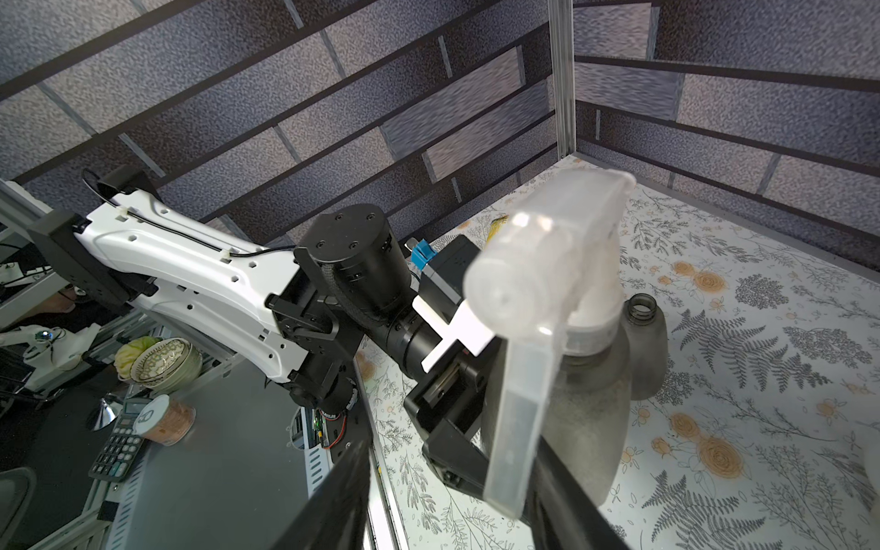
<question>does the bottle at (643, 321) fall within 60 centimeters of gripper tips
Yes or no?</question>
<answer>Yes</answer>
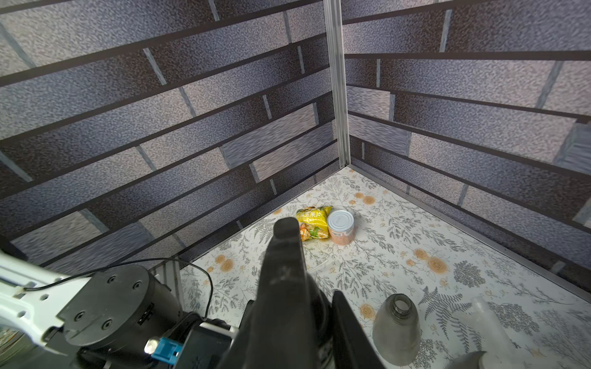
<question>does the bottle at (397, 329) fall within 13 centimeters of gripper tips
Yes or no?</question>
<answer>No</answer>
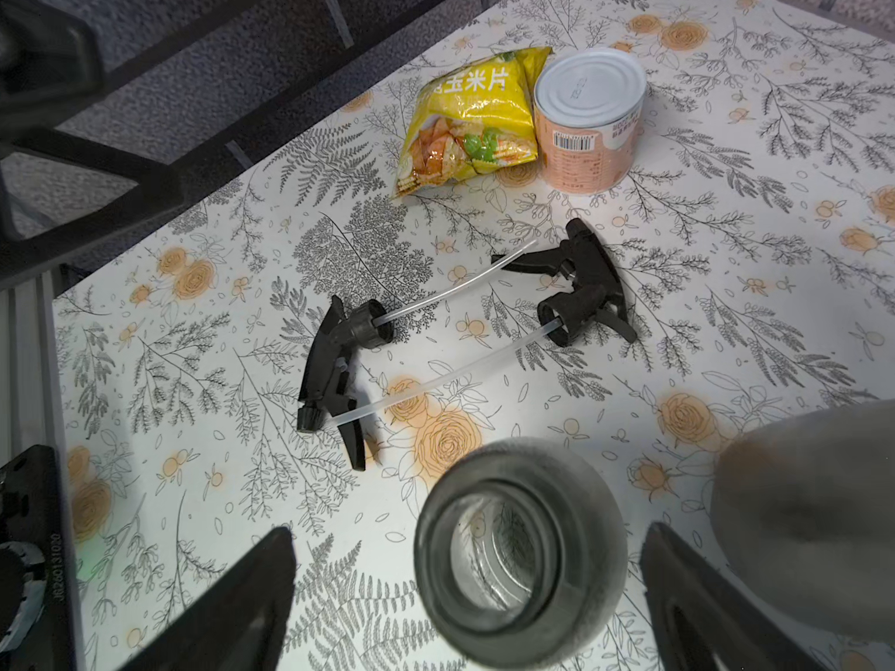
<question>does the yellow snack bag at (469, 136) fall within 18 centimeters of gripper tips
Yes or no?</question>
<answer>No</answer>
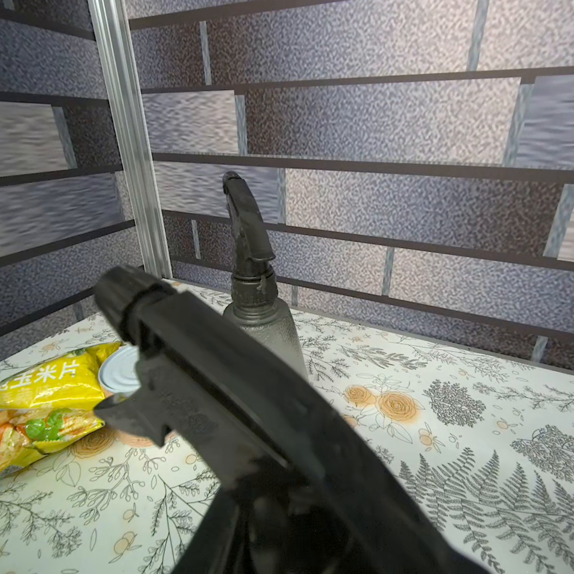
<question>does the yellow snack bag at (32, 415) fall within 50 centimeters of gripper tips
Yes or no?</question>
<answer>Yes</answer>
